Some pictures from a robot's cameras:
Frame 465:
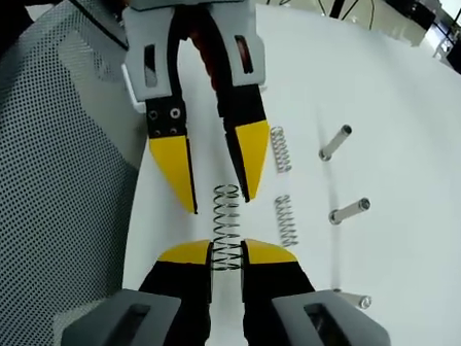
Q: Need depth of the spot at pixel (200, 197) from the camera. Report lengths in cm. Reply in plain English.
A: The depth is 22.1 cm.
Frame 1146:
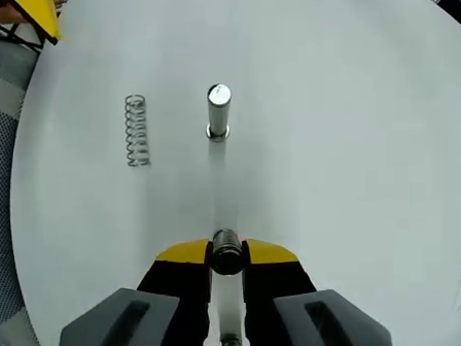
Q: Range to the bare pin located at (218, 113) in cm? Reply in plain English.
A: Depth: 11.0 cm.
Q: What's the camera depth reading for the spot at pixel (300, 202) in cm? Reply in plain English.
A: Estimated at 15.3 cm.
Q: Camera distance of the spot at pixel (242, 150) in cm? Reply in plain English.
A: Maybe 15.5 cm.
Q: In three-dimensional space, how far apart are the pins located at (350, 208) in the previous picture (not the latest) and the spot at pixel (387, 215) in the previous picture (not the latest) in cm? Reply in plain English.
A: ~9.6 cm
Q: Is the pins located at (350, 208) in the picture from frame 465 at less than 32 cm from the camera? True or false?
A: True
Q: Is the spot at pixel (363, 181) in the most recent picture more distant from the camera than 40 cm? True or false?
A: False
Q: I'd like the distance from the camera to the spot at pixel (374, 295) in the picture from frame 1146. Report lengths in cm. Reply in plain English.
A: Around 14.6 cm.
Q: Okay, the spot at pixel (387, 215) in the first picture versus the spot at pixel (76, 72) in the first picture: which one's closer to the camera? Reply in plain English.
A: I'd say the spot at pixel (76, 72) in the first picture.
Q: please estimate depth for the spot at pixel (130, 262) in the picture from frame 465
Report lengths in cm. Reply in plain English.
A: Somewhere near 19.0 cm.
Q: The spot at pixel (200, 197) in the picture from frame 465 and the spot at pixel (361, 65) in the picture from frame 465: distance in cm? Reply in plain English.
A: Just about 38.5 cm.
